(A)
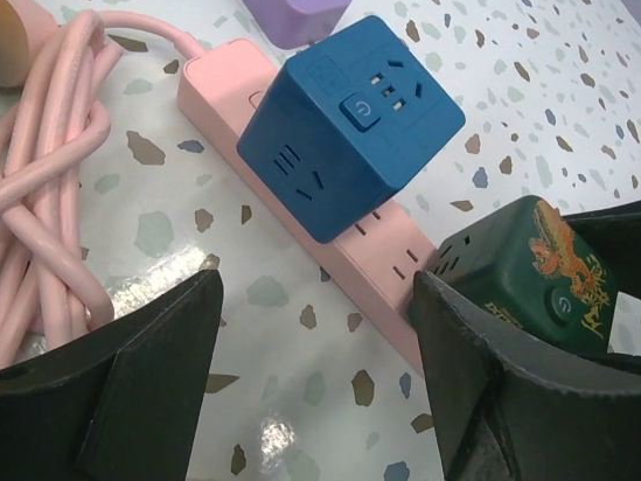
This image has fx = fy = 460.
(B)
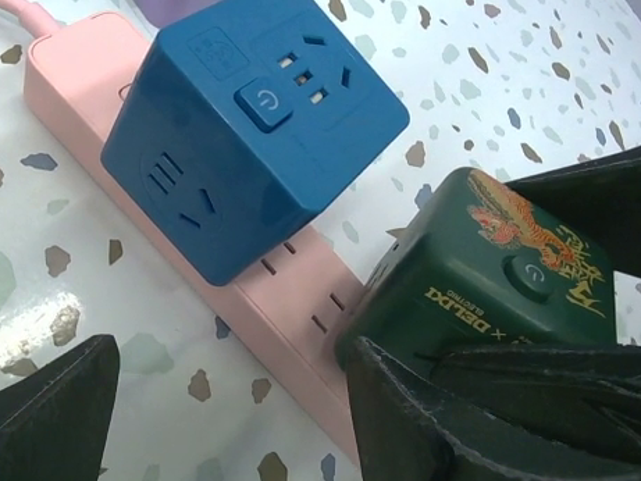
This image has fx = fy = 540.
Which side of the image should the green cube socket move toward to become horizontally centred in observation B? left
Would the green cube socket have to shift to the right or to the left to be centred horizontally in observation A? left
